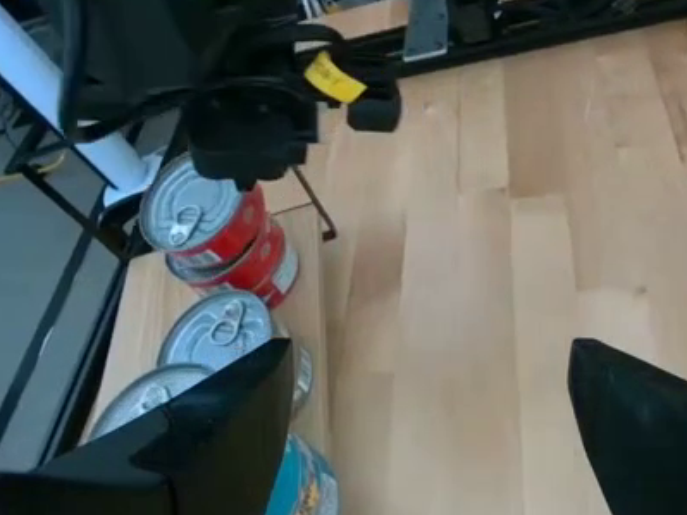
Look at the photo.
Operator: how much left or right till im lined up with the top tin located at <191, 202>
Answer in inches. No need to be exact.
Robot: For the top tin located at <191, 202>: 6 in to the left.
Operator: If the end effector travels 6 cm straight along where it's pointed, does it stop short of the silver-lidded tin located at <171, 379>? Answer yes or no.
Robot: Yes.
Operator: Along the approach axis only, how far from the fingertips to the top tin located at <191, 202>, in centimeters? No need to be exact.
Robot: 29 cm forward.
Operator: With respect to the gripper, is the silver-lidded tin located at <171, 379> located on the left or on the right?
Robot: Should be left.
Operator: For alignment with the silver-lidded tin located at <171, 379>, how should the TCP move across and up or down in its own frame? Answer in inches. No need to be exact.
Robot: The in-plane displacement from the gripper axis to the silver-lidded tin located at <171, 379> amounts to 5 in to the left and 4 in down.
